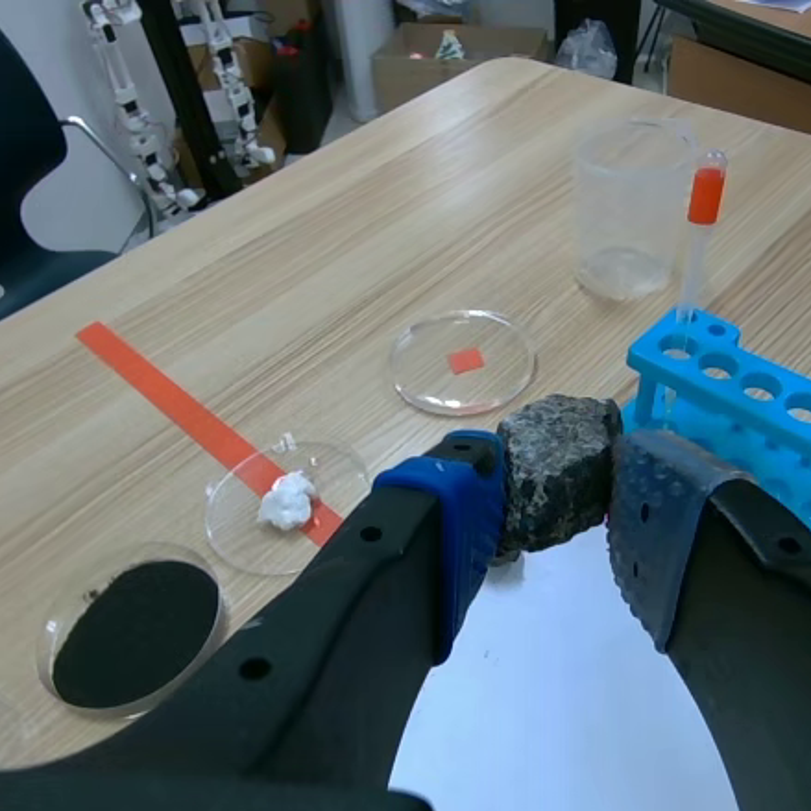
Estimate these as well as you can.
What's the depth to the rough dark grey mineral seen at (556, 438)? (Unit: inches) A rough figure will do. 6
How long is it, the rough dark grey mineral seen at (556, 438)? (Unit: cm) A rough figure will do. 3
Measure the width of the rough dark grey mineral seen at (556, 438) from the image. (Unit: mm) 21
